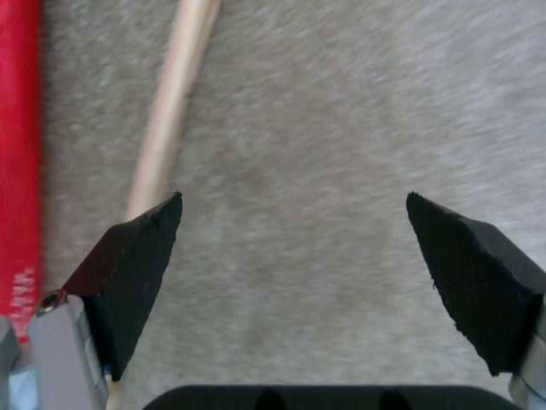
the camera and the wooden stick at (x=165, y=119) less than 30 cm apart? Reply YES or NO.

YES.

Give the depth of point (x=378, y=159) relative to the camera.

About 17.1 cm.

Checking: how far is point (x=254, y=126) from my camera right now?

About 16.1 cm.

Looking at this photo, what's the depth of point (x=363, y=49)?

About 16.1 cm.

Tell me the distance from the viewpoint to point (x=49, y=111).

About 15.1 cm.

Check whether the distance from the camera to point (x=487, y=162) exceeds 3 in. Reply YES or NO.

YES.

